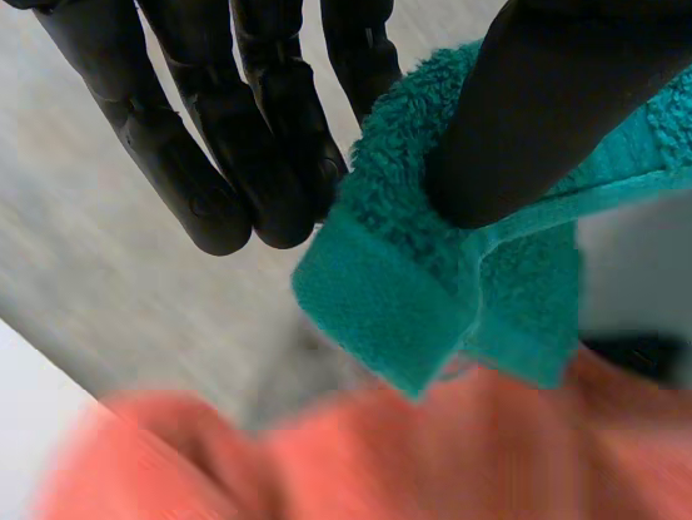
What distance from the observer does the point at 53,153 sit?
0.505 metres

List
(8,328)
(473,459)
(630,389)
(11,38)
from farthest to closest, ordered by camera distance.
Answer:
(8,328) > (11,38) > (630,389) > (473,459)

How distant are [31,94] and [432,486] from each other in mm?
521

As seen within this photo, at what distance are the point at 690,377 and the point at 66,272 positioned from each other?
1.878ft

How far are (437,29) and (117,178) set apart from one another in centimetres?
38.9

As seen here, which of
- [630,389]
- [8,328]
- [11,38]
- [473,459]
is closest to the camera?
[473,459]

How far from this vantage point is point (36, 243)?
526 millimetres

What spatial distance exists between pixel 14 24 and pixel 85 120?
0.351 feet

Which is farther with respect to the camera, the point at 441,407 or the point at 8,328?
the point at 8,328

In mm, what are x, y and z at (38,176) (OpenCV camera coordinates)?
(-324, -88, 507)

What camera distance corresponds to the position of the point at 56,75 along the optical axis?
0.487 meters

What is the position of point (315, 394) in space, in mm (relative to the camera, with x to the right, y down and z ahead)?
(-19, 84, 309)

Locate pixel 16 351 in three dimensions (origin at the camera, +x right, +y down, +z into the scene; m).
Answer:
(-0.392, 0.109, 0.576)

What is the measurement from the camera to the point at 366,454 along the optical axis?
0.241 m

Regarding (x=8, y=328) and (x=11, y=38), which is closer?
(x=11, y=38)

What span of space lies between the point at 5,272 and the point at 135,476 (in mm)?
473

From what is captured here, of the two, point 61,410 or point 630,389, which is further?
point 61,410

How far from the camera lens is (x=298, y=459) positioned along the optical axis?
25.6 centimetres

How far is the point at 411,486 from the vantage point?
223mm

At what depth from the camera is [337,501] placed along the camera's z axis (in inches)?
9.11

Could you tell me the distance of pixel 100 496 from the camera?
170 millimetres

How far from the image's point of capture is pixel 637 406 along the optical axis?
0.257 m

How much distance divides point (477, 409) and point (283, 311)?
1.253 feet
